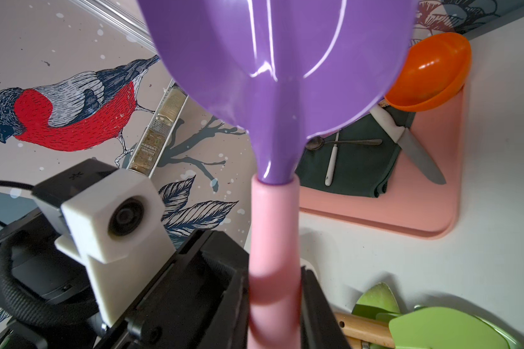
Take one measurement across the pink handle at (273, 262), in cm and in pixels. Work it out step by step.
True span ~ 1.9 cm
Edge pixels: (249, 262), (299, 262)
Span in pixels = 299 - 249 = 50 px
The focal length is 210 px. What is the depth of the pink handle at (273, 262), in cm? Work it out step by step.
Distance from the camera = focal length * true span / span in pixels = 210 * 1.9 / 50 = 8.0 cm
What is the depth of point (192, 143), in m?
0.64
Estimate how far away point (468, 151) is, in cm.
27.6
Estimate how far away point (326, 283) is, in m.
0.36
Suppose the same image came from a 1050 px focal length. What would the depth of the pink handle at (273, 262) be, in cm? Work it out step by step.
Distance from the camera = focal length * true span / span in pixels = 1050 * 1.9 / 50 = 39.9 cm
